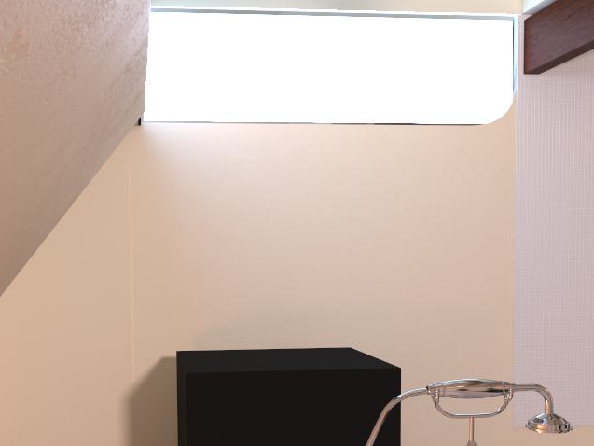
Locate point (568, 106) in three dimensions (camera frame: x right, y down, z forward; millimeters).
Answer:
(1474, -623, 4750)

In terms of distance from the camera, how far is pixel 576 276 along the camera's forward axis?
4710 millimetres

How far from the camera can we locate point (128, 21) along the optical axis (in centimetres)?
107

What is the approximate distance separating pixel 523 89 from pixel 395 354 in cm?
160

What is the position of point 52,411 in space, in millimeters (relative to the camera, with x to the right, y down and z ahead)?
(-1269, 978, 4146)

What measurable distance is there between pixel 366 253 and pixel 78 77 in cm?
355

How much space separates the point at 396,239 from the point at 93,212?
1618 millimetres

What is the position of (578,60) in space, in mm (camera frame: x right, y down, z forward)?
(1530, -877, 4783)

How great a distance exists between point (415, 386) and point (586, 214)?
134 cm

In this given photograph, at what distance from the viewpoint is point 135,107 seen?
67.0 inches

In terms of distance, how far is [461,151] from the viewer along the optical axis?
462 cm

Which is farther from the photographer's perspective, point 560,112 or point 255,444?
point 560,112

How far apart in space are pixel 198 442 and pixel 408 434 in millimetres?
1688

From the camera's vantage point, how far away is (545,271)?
15.3 ft

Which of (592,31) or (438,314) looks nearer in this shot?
(592,31)

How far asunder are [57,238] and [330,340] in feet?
5.05

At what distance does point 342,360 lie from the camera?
359 cm

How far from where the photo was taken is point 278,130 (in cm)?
444

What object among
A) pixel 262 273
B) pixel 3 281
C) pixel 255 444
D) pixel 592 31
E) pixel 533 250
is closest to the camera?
pixel 3 281

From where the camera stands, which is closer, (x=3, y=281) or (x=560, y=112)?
(x=3, y=281)

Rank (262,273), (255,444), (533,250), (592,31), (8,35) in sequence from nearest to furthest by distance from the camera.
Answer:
1. (8,35)
2. (255,444)
3. (592,31)
4. (262,273)
5. (533,250)

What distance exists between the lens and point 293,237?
442cm

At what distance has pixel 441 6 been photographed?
4.67 m
